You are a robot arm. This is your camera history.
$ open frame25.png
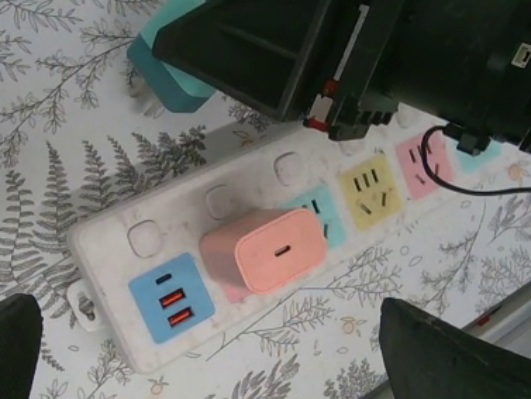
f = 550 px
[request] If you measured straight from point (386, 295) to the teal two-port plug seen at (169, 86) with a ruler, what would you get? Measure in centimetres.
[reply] 18.8cm
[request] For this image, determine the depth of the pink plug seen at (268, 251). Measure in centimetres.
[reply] 23.4cm
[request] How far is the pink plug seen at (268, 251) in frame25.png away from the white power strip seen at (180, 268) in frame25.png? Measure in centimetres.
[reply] 5.0cm
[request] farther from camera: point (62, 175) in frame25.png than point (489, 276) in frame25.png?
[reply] No
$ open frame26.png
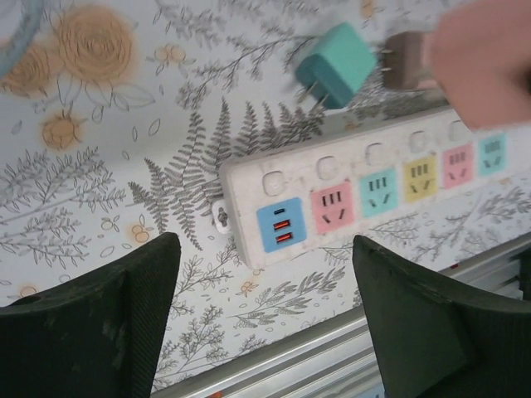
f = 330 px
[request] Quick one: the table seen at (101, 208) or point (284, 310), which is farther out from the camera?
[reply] Point (284, 310)
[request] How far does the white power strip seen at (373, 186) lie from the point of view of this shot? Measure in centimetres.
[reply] 25.2cm
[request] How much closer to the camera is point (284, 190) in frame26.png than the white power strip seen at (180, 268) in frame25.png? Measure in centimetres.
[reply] 3.4cm
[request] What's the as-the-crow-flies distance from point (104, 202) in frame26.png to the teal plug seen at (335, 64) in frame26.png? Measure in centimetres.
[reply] 18.2cm
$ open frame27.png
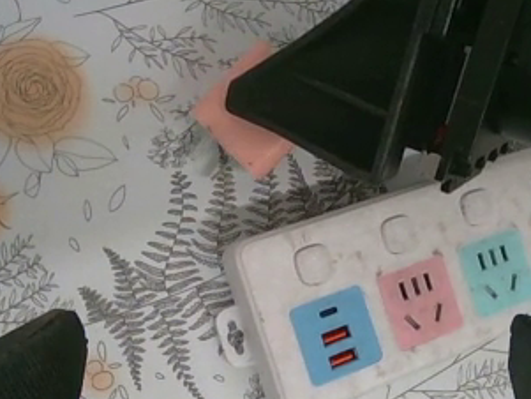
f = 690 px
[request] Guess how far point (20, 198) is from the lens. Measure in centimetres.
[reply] 28.8cm
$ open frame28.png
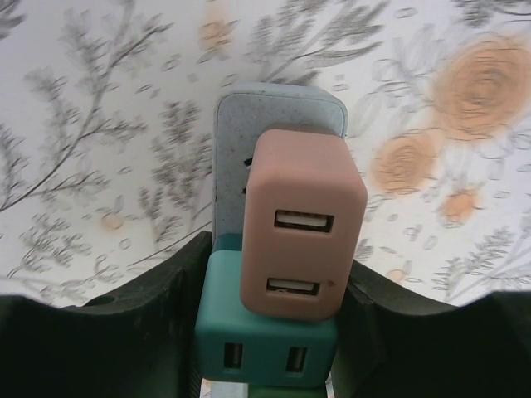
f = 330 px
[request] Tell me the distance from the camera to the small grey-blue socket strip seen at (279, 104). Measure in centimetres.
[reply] 10.5cm
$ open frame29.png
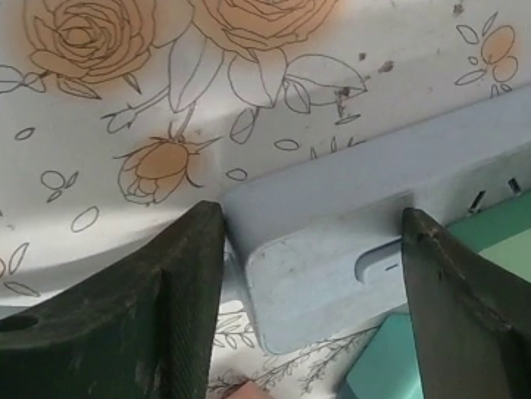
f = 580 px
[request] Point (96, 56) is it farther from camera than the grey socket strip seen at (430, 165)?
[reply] No
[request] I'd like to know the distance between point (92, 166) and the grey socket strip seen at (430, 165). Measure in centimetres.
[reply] 8.5cm
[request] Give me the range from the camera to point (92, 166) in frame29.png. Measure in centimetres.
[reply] 14.0cm
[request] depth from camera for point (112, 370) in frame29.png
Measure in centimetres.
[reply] 7.9cm
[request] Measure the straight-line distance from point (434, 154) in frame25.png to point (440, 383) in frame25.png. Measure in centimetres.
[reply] 24.0cm
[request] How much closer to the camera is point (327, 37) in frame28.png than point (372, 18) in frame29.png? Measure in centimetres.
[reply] 2.1cm
